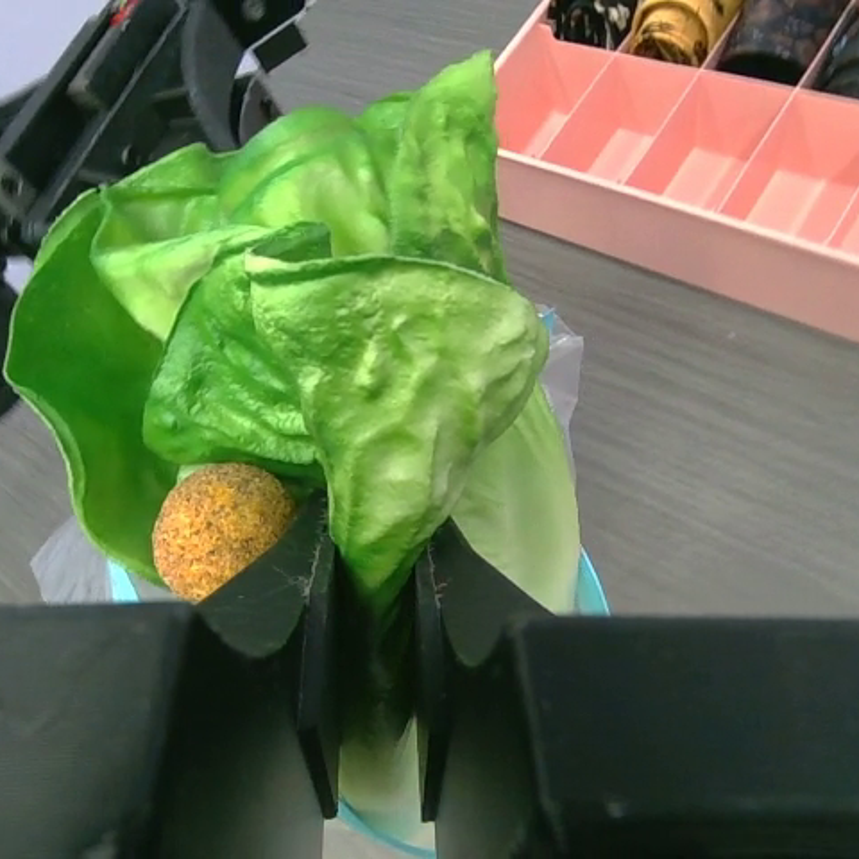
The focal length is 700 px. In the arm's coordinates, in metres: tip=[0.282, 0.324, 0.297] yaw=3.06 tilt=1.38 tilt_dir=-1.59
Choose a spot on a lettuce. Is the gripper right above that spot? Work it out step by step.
Lettuce: at (339, 358)
Spot straight below the gripper: (381, 513)
Gap right in the image ~ 0.014 m (measured parallel to the ground, though from here the point appears left of the landing spot)
Gap up in the image ~ -0.002 m
Image right, in the arm's axes = (cos(yaw), sin(yaw)) = (cos(3.06), sin(3.06)) = (-0.997, 0.082)
Image up, in the arm's axes = (-sin(yaw), cos(yaw)) = (-0.082, -0.997)
Move = gap right * image right + gap up * image up = 0.014 * (-0.997, 0.082) + (-0.002) * (-0.082, -0.997) = (-0.014, 0.003) m
New position = tip + move = (0.282, 0.324) + (-0.014, 0.003) = (0.268, 0.327) m
Length of the move = sqrt((-0.014)**2 + 0.003**2) = 0.014 m
Lined up (within 0.02 m)? 0.014 < 0.02, so yes
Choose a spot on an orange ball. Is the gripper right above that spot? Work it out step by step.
Orange ball: at (222, 528)
Spot straight below the gripper: (381, 513)
Gap right in the image ~ -0.018 m
Gap up in the image ~ -0.014 m
Image right, in the arm's axes = (cos(yaw), sin(yaw)) = (cos(3.06), sin(3.06)) = (-0.997, 0.082)
Image up, in the arm's axes = (-sin(yaw), cos(yaw)) = (-0.082, -0.997)
Move = gap right * image right + gap up * image up = -0.018 * (-0.997, 0.082) + (-0.014) * (-0.082, -0.997) = (0.019, 0.012) m
New position = tip + move = (0.282, 0.324) + (0.019, 0.012) = (0.301, 0.336) m
Length of the move = sqrt(0.019**2 + 0.012**2) = 0.022 m
Lined up (within 0.02 m)? 0.022 >= 0.02, so no
